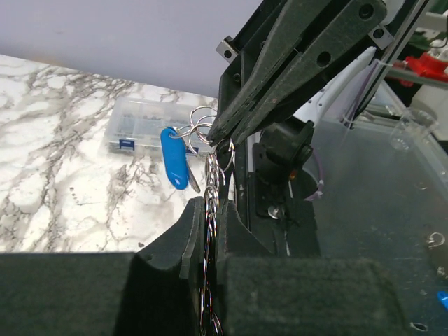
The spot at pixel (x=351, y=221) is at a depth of 52.7 cm.
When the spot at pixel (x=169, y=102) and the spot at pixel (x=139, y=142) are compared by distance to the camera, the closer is the spot at pixel (x=139, y=142).
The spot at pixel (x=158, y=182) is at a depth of 49.6 cm.
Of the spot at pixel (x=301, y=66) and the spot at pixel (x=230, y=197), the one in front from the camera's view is the spot at pixel (x=301, y=66).
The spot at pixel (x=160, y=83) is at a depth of 74.1 cm.
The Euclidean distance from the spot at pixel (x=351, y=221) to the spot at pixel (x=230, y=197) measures 23.9 cm.
